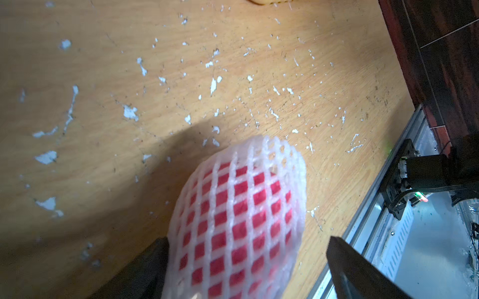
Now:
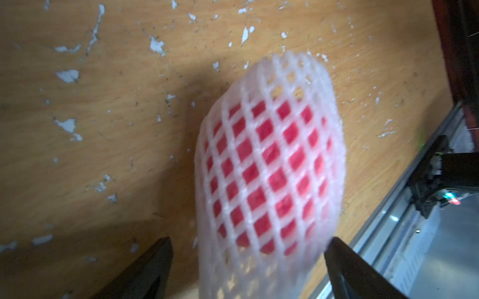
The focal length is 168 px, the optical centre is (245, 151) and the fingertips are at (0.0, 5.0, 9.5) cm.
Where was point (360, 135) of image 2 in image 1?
[330, 154]
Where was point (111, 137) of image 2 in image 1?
[91, 206]
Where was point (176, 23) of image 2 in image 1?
[147, 88]
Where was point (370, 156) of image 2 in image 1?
[342, 171]
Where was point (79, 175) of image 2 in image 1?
[62, 247]
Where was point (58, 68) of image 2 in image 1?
[36, 152]
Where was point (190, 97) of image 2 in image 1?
[165, 153]
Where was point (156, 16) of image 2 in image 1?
[127, 86]
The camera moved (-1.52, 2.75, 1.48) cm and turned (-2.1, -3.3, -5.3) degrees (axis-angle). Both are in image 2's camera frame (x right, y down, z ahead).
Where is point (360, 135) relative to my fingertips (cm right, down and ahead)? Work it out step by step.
In image 1: (330, 154)
Lens distortion: small
With the camera's turn undone = (330, 154) rotated by (2.1, 3.3, 5.3) degrees = (342, 156)
Parallax in y = 156 - 135 = 21 px
Pixels from centre = 156 - 151 = 5 px
Depth = (focal length * move down - pixels from centre * move ahead) / parallax = (168 * 2.75 - 5 * 1.48) / 21 = (462 - 7.4) / 21 = 454.6 / 21 = 21.6 cm
Right of the camera = (x - centre x) * depth / focal length = (360 - 245) * 21.6 / 168 = 14.8 cm
Down from the camera = (y - centre y) * depth / focal length = (135 - 151) * 21.6 / 168 = -2.1 cm
From the fingertips = (right, down, depth) - fingertips = (14.8, -2.1, 21.6) - (0.0, 5.0, 9.5) = (14.8, -7.1, 12.1) cm
Would closing now pinch that exact spot? no
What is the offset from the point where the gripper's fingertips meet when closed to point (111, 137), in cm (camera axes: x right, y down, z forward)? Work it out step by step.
In image 1: (91, 206)
Lens distortion: small, but non-square pixels can throw off triangulation
Depth ≈ 9.8 cm
Right of the camera = (x - centre x) * depth / focal length = (111 - 245) * 9.8 / 168 = -7.8 cm
Down from the camera = (y - centre y) * depth / focal length = (137 - 151) * 9.8 / 168 = -0.8 cm
From the fingertips = (right, down, depth) - fingertips = (-7.8, -0.8, 9.8) - (0.0, 5.0, 9.5) = (-7.8, -5.8, 0.3) cm
Would closing now pinch that exact spot? no
